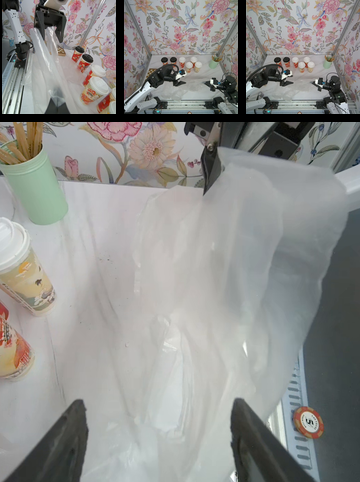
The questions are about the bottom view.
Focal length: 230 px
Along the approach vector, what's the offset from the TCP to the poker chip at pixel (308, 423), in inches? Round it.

6 in

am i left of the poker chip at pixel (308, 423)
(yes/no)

Yes

